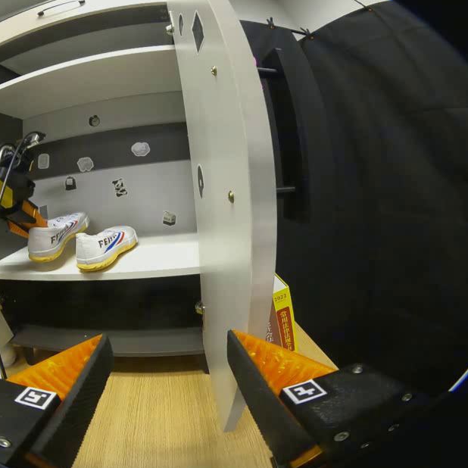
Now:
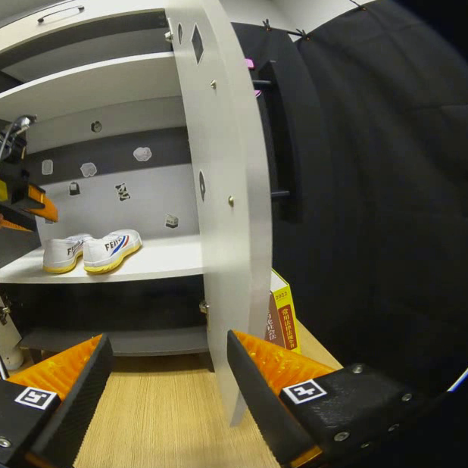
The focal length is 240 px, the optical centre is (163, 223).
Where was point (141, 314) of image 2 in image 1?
[136, 313]
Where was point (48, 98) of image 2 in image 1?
[46, 91]
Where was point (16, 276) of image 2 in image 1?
[8, 271]
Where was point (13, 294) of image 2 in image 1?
[5, 291]
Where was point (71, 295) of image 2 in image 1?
[67, 294]
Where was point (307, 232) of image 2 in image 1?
[306, 233]
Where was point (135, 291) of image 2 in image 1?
[130, 290]
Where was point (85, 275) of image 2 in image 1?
[77, 272]
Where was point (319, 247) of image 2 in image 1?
[319, 248]
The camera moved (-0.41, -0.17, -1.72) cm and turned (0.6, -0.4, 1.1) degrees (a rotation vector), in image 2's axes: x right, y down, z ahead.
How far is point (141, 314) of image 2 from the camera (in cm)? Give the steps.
In image 1: (136, 313)
Lens distortion: too large to triangulate
Estimated depth ~ 60.7 cm
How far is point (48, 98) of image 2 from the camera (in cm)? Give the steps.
In image 1: (46, 91)
Lens distortion: too large to triangulate
Estimated depth ~ 46.8 cm
